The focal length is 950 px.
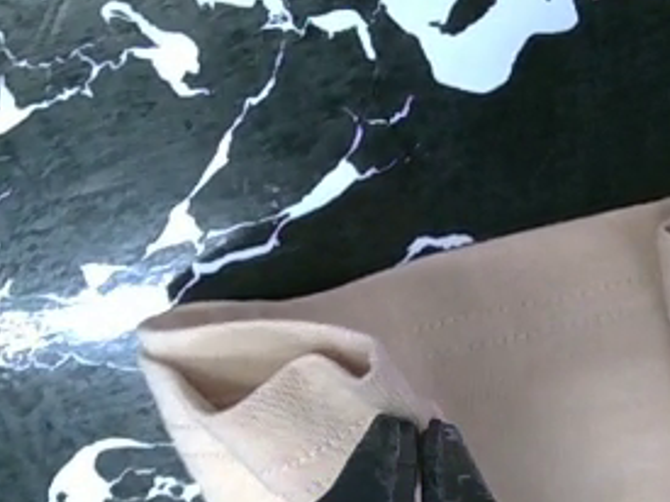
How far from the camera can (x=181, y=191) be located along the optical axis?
0.646ft

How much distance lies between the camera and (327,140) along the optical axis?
192 mm

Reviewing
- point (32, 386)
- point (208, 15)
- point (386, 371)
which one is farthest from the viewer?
point (32, 386)

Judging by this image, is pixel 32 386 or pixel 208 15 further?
pixel 32 386

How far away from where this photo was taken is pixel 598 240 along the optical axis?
0.19m

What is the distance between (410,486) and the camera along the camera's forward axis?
0.370 feet

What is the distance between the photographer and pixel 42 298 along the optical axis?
205mm

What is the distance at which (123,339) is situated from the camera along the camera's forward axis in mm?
206

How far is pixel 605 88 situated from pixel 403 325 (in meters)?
0.06

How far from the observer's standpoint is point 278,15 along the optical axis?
0.19m

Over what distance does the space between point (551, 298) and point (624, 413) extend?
3.1 centimetres

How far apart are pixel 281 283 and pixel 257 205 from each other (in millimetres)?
17

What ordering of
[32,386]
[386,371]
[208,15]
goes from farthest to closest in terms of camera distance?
1. [32,386]
2. [208,15]
3. [386,371]

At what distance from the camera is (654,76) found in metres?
0.18

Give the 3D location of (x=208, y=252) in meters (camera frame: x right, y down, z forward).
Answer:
(-0.026, 0.001, 0.200)

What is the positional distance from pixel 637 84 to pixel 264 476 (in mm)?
104

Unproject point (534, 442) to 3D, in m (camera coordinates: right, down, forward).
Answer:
(0.043, 0.042, 0.201)

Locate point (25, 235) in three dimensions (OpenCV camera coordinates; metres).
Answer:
(-0.063, -0.003, 0.202)

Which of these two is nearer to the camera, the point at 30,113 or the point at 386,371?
the point at 386,371

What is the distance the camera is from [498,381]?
19.8 centimetres

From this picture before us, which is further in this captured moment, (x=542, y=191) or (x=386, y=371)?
(x=542, y=191)
